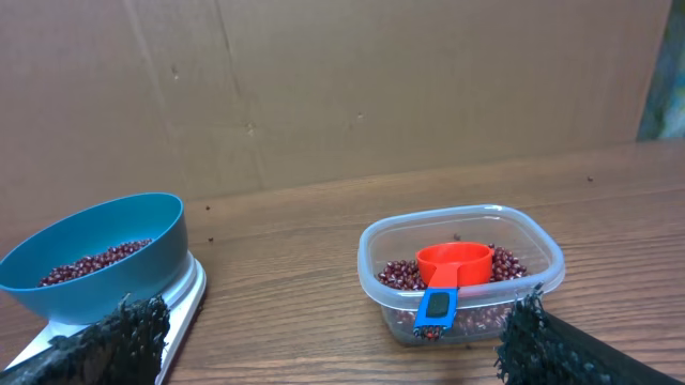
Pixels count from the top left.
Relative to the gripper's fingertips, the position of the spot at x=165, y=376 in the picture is lower.
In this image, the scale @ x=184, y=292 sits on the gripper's left.
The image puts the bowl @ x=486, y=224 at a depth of 34 centimeters.
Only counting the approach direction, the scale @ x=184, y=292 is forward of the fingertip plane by 21 centimeters.
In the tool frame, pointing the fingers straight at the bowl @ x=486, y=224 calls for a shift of 14 centimeters to the right and 10 centimeters down.
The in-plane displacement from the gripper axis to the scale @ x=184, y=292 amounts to 16 centimeters to the left and 17 centimeters down.
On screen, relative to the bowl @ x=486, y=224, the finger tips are lower.
